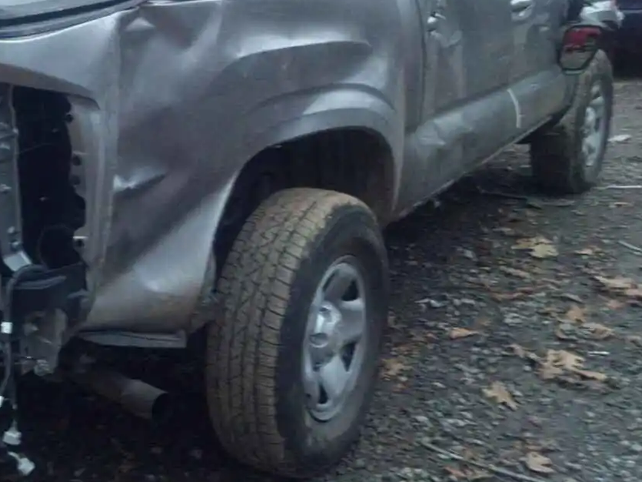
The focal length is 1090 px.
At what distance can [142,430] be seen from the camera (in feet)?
12.1

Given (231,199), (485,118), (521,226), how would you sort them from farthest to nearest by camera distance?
(521,226) → (485,118) → (231,199)

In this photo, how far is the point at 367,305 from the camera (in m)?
3.57

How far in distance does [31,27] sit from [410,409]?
7.09 ft

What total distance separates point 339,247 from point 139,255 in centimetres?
81

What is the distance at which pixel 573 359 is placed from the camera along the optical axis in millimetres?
4384

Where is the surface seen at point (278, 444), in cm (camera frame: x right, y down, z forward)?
(-12, 57, 316)

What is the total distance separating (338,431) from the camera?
11.3 feet

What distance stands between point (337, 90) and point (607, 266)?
2.49m

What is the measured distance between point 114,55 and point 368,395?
1.60m

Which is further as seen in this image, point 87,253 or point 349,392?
point 349,392

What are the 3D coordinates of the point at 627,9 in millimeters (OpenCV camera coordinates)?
(2797, -2146, 10445)

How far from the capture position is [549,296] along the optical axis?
5.05 metres

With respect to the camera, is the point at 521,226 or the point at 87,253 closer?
the point at 87,253

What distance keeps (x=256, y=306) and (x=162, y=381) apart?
1144 mm

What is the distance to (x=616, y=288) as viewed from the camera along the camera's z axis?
515 cm

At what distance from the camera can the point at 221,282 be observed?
310 centimetres

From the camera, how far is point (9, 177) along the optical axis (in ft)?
7.82

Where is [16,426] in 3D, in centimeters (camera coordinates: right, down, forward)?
(-73, 45, 260)

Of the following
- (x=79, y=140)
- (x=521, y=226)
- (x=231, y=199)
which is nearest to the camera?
(x=79, y=140)

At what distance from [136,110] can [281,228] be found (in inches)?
29.3

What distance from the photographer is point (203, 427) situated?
373cm

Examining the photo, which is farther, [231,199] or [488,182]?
[488,182]
